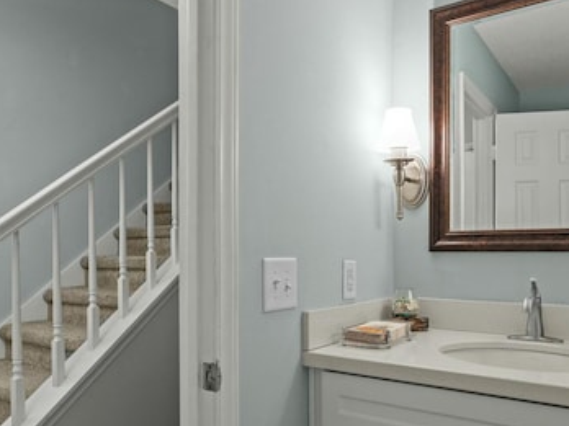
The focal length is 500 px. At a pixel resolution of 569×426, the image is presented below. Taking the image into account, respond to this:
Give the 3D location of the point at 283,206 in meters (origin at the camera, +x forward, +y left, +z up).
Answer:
(1.26, 0.00, 0.01)

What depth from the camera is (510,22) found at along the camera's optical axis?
5.22 ft

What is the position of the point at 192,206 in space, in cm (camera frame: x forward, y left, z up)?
(113, 20, 1)

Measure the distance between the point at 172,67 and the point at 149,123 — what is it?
5.04 feet

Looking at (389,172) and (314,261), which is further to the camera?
(389,172)

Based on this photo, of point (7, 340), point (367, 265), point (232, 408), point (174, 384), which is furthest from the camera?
point (7, 340)

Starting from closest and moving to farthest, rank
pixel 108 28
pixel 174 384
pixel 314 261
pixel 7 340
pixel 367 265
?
1. pixel 314 261
2. pixel 367 265
3. pixel 174 384
4. pixel 7 340
5. pixel 108 28

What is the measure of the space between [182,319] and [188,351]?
74mm

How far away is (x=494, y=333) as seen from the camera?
1.51m

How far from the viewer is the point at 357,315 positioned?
4.88 feet

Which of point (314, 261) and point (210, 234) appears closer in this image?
point (210, 234)

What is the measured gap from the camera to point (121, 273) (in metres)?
2.27

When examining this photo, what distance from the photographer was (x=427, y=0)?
176 cm

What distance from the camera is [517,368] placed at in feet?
4.43

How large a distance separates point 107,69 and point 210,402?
117 inches

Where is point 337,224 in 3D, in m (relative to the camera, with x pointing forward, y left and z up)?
(1.45, -0.16, -0.04)

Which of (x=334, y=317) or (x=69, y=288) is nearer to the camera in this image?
(x=334, y=317)

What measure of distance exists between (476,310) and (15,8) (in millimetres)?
3007

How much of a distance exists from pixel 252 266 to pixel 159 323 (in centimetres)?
132

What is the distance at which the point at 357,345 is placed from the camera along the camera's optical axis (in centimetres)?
133

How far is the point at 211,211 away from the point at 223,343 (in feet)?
0.96

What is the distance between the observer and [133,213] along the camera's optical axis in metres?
3.66

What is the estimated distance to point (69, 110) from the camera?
10.8ft
